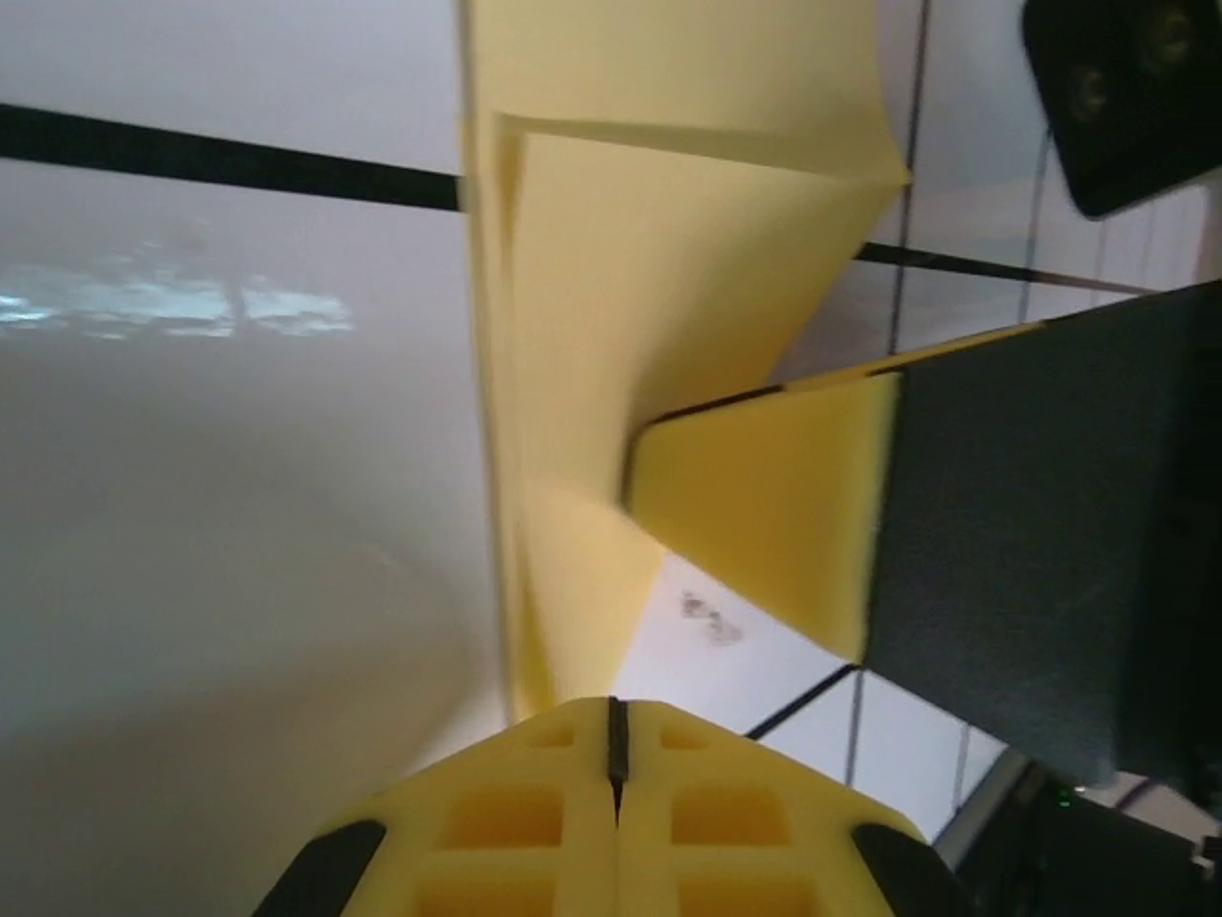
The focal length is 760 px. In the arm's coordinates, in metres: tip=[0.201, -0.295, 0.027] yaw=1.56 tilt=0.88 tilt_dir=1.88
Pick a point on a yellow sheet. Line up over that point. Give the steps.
Yellow sheet: at (684, 163)
Going straight down, the gripper lands at: (518, 688)
Offset right in the image ≈ 0.033 m
Offset up in the image ≈ 0.073 m
Image right, in the arm's axes = (cos(yaw), sin(yaw)) = (cos(1.56), sin(1.56)) = (0.011, 1.000)
Image up, in the arm's axes = (-sin(yaw), cos(yaw)) = (-1.000, 0.011)
Move = offset right × image right + offset up × image up = 0.033 × (0.011, 1.000) + 0.073 × (-1.000, 0.011) = (-0.073, 0.034) m
New position = tip + move = (0.201, -0.295) + (-0.073, 0.034) = (0.128, -0.261) m
Length of the move = √((-0.073)² + 0.034²) = 0.081 m
Lined up to begin with (within 0.02 m)? 0.081 ≥ 0.02, so no
